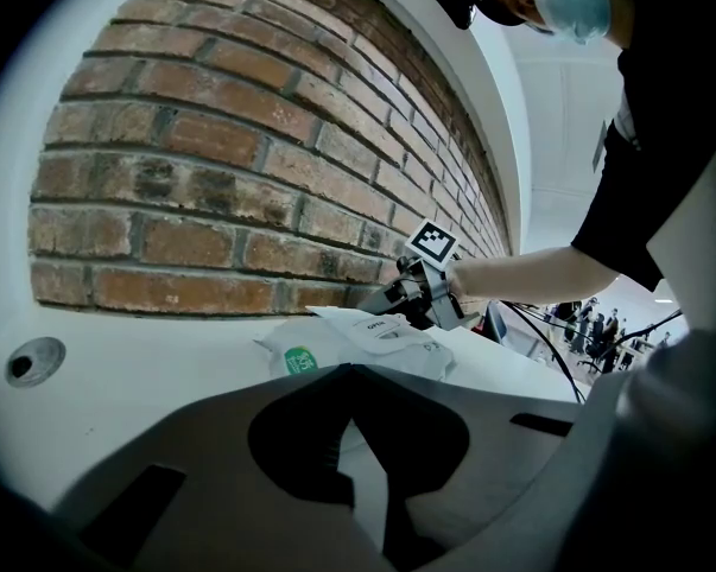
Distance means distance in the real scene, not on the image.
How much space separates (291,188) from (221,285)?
0.150m

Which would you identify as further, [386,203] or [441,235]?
[386,203]

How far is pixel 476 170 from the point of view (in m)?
0.578

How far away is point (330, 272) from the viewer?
0.935 ft

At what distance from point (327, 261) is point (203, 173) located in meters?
0.199

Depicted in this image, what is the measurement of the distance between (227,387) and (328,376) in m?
0.102

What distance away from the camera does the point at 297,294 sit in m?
0.257

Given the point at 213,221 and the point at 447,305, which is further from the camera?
the point at 447,305

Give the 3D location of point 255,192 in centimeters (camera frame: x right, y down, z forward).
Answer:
(-12.0, -11.0, 17.8)

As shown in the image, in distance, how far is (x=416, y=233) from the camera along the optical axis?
0.252 metres

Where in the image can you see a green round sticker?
[301, 360]

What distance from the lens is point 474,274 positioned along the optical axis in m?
0.253

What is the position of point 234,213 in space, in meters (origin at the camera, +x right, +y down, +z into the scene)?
(-0.140, -0.083, 0.170)

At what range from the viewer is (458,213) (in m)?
0.547

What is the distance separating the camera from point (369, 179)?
0.910 ft

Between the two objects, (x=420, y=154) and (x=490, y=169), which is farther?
(x=490, y=169)

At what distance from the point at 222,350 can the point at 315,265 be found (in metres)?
0.166

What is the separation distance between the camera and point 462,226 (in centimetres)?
59.5
